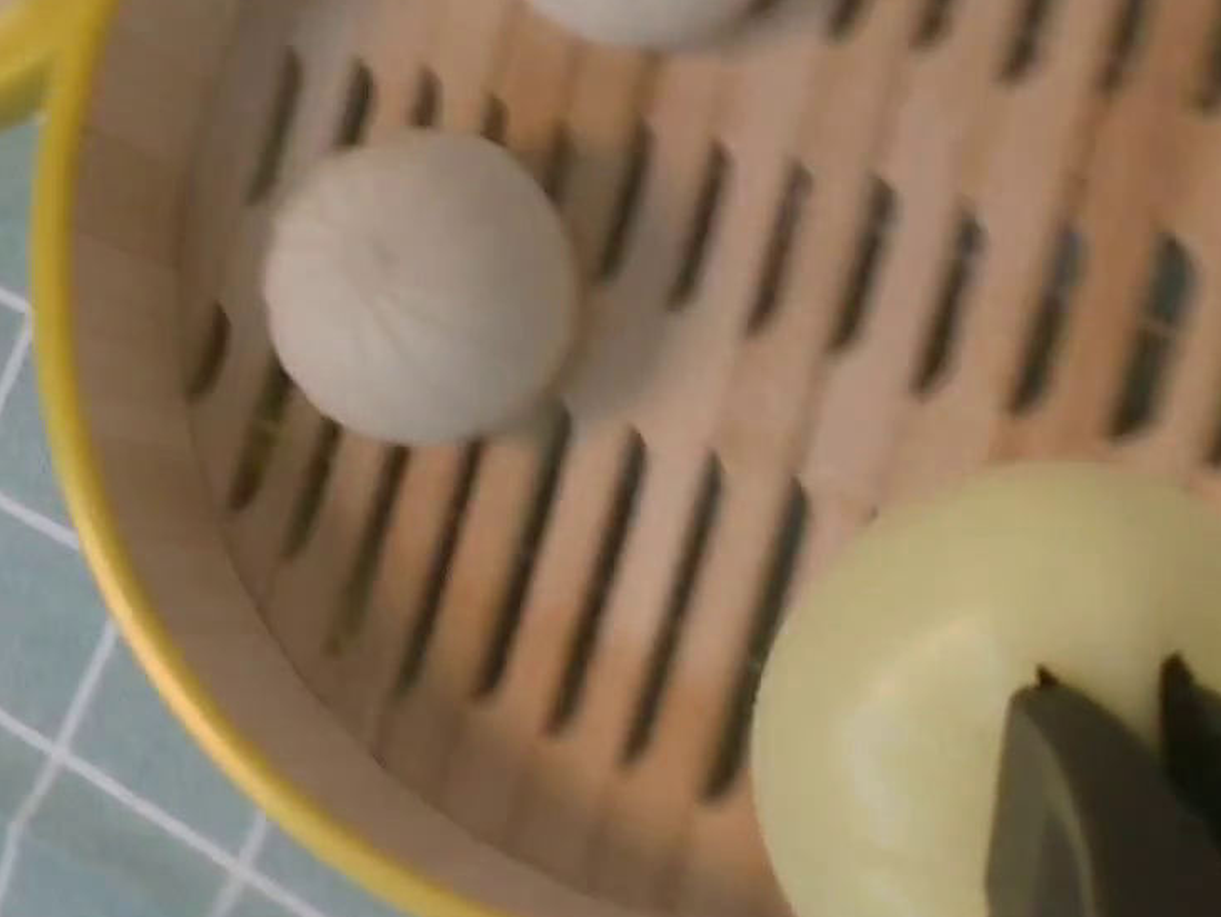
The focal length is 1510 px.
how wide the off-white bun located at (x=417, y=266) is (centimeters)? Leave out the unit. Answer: 4.9
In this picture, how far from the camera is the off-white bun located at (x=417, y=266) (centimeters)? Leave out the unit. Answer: 23.1
